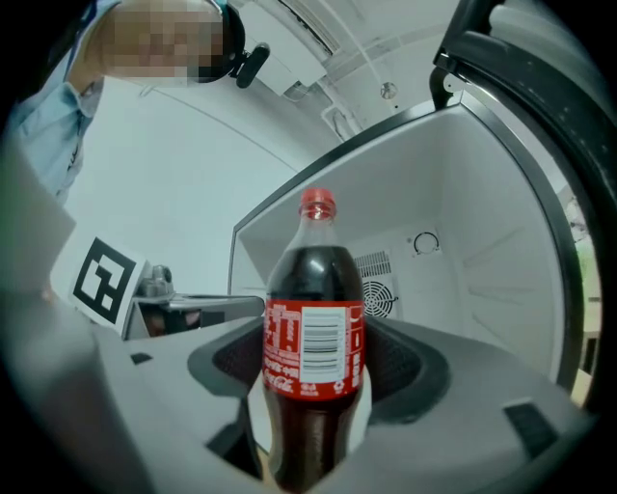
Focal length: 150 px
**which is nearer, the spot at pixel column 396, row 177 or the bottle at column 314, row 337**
Looks like the bottle at column 314, row 337.

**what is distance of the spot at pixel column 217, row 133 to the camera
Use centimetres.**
68.9 cm, roughly.

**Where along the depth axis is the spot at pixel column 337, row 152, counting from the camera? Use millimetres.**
Estimated at 141 mm.

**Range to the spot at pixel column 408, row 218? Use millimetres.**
I'd estimate 231 mm.

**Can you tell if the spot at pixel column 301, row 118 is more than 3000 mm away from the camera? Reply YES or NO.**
NO

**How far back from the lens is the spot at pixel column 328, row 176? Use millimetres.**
The spot at pixel column 328, row 176 sits about 151 mm away.

